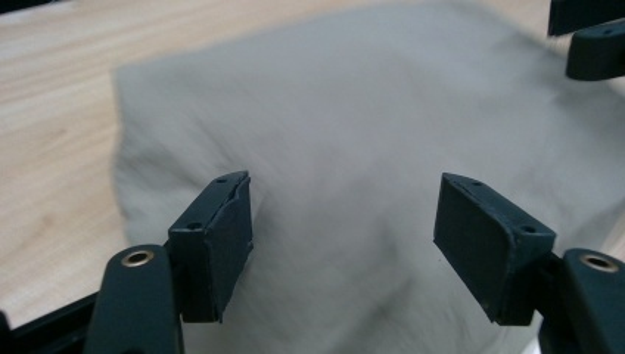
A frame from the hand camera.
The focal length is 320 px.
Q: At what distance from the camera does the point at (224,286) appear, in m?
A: Its depth is about 0.077 m.
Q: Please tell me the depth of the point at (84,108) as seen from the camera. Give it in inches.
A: It's about 8.5 in away.
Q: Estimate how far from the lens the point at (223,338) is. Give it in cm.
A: I'd estimate 10.6 cm.
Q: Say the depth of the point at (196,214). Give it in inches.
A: The camera is 3.0 in from the point at (196,214).
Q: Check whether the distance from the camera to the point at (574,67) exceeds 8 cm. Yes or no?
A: yes
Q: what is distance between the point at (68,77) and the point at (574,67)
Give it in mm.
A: Around 321 mm.
